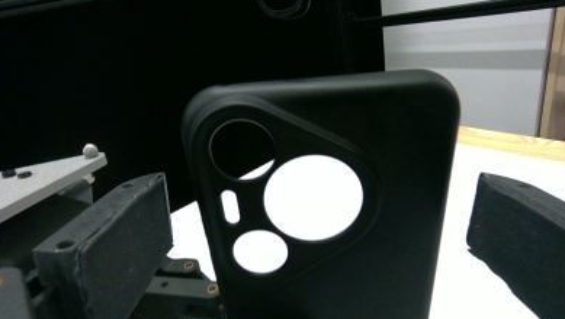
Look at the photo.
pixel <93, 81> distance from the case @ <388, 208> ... 124.0 cm
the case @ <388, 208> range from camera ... 7.8 cm
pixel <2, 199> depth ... 10.0 cm
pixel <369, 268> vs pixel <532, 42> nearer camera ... pixel <369, 268>
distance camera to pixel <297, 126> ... 7.4 cm
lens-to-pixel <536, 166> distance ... 36.7 cm
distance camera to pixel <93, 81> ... 108.5 cm
